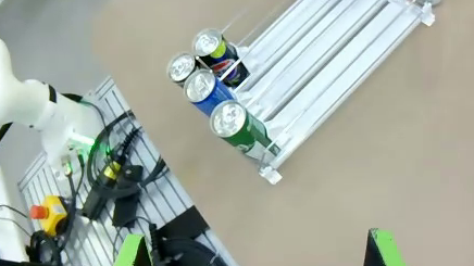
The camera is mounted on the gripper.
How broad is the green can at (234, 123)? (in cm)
4.7 cm
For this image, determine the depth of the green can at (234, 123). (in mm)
505 mm
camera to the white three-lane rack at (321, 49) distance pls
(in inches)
26.0 in
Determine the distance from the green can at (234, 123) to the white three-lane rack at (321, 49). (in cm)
24.0 cm
